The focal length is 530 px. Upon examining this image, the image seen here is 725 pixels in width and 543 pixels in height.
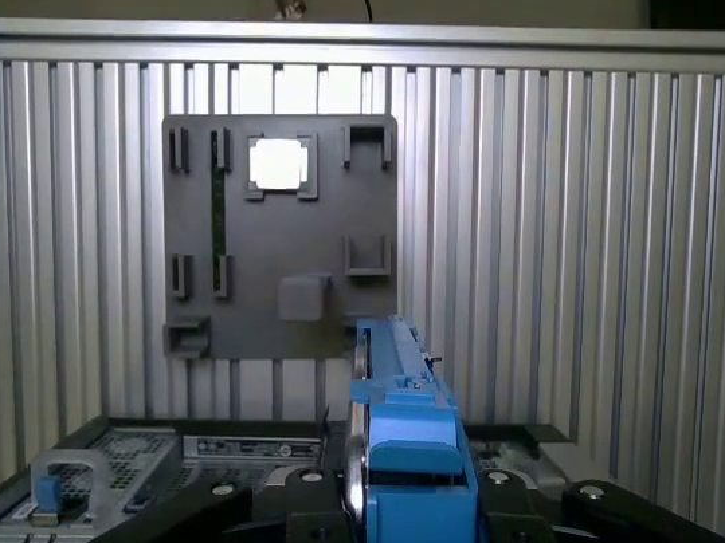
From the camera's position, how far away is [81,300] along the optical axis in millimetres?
467

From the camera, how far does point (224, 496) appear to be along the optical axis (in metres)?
0.103

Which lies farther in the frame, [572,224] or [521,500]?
[572,224]

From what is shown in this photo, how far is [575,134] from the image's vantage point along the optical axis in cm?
48.5

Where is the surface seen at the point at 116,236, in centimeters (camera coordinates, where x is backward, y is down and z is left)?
(-46.7, -3.1, 21.9)

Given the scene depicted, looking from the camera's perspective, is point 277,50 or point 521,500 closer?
point 521,500

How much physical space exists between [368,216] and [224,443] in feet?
0.769

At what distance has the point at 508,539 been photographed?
0.089 m

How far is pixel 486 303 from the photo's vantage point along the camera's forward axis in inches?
19.07

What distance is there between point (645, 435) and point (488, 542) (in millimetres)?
484

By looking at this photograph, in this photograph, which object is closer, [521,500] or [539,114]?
[521,500]

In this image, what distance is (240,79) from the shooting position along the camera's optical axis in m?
0.468

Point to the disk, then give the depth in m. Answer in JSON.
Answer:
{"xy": [403, 491], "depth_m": 0.106}

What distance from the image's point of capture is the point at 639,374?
19.47 inches

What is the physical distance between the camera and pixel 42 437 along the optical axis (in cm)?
46.9

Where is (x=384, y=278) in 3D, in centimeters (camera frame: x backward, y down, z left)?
(-47.0, 0.6, -1.9)

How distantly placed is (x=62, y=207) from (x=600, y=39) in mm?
503

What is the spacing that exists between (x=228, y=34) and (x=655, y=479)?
568 millimetres
